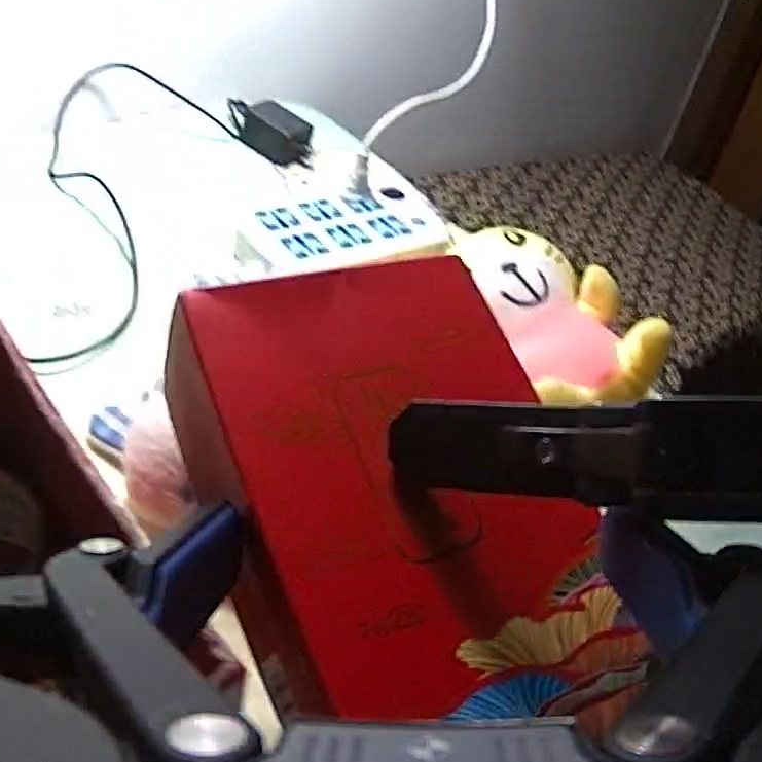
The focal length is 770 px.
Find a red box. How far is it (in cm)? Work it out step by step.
Position in the image: (288, 377)
Endpoints: (313, 273), (465, 698)
Size in pixels = √((465 − 313)² + (698 − 273)²) = 451 px
Real size ≈ 9.1 cm
Distance = focal length × real size / size in pixels = 770 × 9.1 / 451 = 15.5 cm
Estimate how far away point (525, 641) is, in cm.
14.4
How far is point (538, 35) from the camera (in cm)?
104.2
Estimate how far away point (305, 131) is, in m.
0.696
